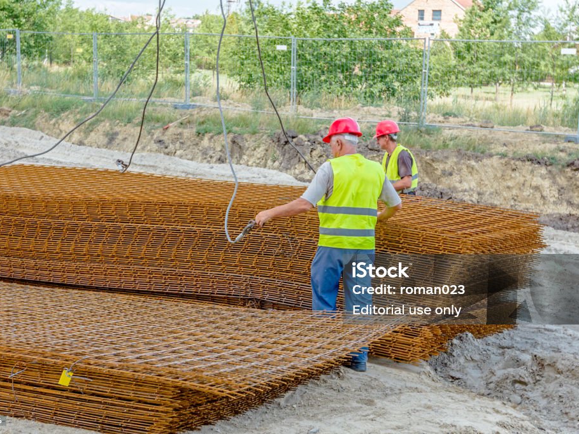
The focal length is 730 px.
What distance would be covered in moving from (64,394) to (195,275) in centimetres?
268

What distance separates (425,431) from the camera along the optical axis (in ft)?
16.1

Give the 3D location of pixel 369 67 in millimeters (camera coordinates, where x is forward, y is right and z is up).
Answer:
(18594, 2042, 3817)

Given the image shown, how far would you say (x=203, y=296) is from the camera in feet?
24.1

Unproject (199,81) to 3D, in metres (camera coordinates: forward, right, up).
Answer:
(20.84, -2.59, 3.87)

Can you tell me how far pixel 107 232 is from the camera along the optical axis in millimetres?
7528

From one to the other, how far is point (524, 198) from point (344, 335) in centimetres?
994

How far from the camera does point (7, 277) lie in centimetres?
795

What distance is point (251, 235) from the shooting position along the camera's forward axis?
709 centimetres

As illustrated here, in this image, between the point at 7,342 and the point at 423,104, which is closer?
the point at 7,342

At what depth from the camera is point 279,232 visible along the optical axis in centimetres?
702

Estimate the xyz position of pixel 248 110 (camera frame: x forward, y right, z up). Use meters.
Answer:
(18.75, -1.05, 2.74)

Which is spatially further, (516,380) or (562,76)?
(562,76)

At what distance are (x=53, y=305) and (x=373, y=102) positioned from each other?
13239 mm

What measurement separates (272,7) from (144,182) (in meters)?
16.3

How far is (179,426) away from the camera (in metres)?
4.69

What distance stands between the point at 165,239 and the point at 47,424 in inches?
112

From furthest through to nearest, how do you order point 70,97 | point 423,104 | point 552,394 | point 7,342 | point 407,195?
1. point 70,97
2. point 423,104
3. point 407,195
4. point 552,394
5. point 7,342

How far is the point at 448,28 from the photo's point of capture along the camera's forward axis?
65839 millimetres

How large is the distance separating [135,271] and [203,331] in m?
2.03

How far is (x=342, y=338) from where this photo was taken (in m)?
5.40

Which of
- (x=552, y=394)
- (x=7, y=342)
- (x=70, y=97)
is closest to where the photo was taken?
(x=7, y=342)

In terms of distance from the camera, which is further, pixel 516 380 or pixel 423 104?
pixel 423 104
